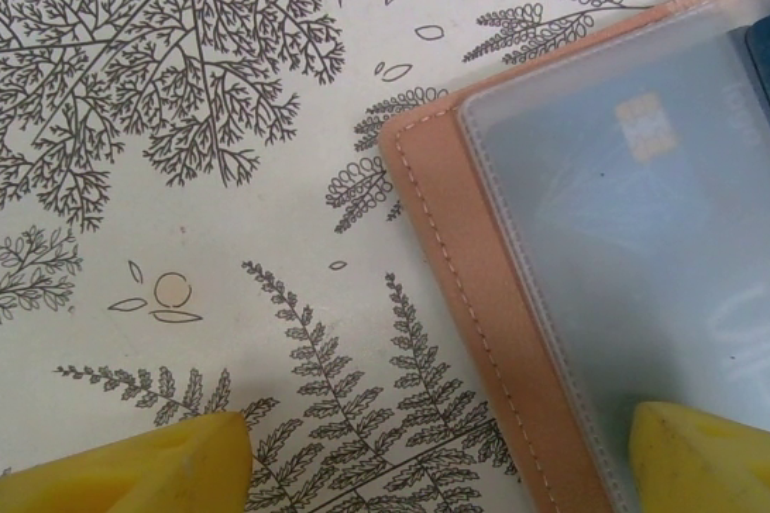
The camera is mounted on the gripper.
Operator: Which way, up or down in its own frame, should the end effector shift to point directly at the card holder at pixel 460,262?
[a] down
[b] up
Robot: [b] up
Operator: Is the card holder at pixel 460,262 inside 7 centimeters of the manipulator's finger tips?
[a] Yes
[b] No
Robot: [a] Yes
